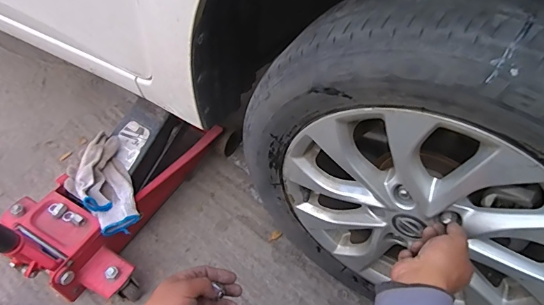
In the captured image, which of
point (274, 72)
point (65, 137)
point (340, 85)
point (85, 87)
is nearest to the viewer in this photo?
point (340, 85)

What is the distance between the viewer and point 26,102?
1197 millimetres

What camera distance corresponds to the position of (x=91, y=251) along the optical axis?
0.805 m

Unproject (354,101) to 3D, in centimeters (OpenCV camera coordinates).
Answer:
(10.2, -6.3, 48.8)

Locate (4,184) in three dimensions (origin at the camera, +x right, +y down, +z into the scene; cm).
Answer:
(-68.0, 8.1, 100.2)

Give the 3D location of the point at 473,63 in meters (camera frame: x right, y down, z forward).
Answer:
(0.197, -0.087, 0.385)

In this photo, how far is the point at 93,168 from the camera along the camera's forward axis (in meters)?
0.809

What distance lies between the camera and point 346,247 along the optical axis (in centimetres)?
75.1

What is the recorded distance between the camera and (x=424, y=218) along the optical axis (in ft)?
1.848

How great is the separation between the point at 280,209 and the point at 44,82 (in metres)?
0.947

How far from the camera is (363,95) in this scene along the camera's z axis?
0.473 meters

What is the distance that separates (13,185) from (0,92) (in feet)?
1.232

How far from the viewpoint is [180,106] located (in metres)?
0.686

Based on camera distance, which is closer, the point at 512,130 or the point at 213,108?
the point at 512,130

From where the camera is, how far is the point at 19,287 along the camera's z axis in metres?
0.844

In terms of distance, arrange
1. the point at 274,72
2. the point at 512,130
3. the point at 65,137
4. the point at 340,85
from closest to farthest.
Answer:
the point at 512,130, the point at 340,85, the point at 274,72, the point at 65,137

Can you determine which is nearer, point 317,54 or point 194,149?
point 317,54

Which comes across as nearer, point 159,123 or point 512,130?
point 512,130

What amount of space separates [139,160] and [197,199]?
0.665 feet

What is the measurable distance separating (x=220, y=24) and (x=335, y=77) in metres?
0.225

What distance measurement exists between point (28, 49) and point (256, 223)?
1.060m

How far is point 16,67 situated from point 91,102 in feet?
1.076

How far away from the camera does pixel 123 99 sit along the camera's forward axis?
1199 millimetres
